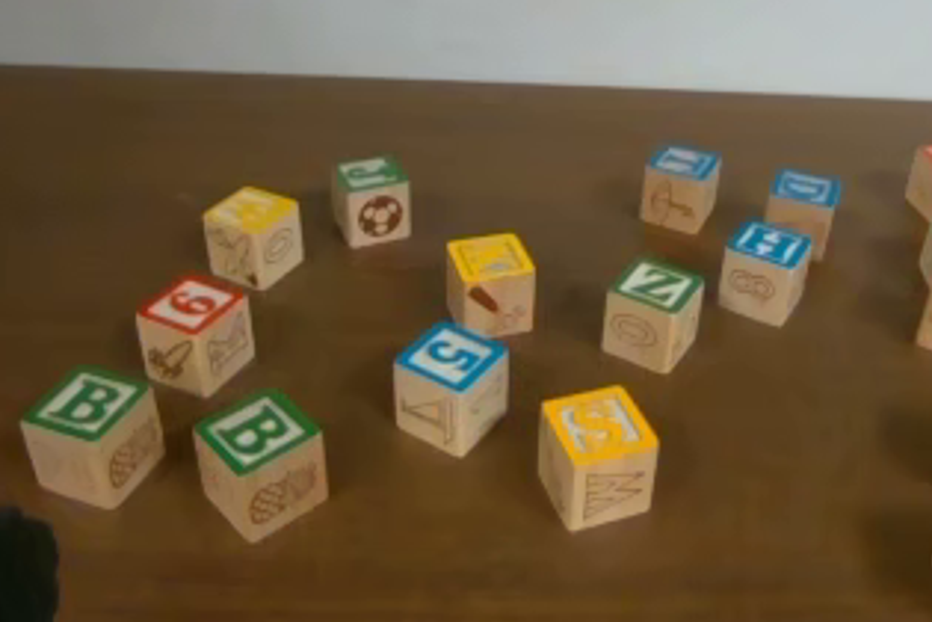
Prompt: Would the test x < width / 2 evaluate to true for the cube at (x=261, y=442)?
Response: yes

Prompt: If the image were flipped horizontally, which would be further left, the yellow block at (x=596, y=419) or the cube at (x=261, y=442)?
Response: the yellow block

